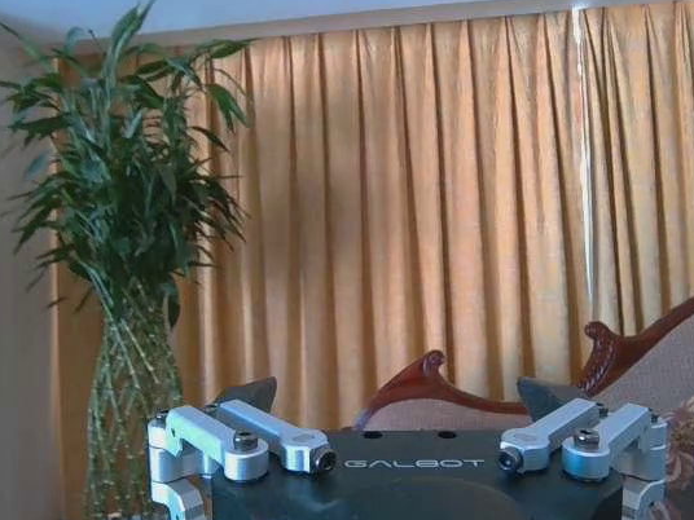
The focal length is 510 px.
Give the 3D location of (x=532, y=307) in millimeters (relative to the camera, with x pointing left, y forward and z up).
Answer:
(-835, 2243, -212)

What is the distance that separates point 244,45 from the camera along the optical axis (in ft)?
6.18

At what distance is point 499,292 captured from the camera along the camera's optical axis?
2.26 meters

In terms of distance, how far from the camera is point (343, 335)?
237.8cm

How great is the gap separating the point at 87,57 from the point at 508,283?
2.23m

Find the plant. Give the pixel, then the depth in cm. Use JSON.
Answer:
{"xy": [131, 211], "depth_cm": 169.6}

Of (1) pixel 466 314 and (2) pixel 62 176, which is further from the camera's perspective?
(1) pixel 466 314

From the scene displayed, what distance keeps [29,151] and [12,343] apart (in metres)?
0.87

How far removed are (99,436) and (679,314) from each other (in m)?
1.97

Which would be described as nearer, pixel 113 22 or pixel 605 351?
pixel 605 351

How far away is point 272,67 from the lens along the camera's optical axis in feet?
8.15

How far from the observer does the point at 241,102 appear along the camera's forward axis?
2457 millimetres

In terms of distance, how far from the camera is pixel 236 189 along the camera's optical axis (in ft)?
8.11

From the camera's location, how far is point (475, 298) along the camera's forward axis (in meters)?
2.26

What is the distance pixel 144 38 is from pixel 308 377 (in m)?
1.70

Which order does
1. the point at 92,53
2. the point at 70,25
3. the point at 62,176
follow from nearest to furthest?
the point at 62,176 < the point at 70,25 < the point at 92,53

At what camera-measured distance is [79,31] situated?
1508mm

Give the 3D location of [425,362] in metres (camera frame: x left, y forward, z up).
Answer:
(-0.274, 1.756, -0.358)
